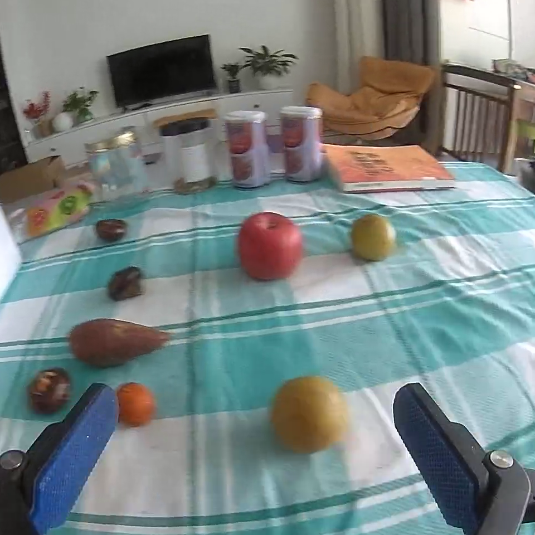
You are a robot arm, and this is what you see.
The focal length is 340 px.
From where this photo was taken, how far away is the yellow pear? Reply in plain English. The depth is 0.183 meters.
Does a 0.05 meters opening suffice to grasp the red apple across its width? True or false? false
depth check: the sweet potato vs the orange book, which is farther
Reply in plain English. I think the orange book.
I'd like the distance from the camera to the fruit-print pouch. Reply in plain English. It's about 0.485 meters away.
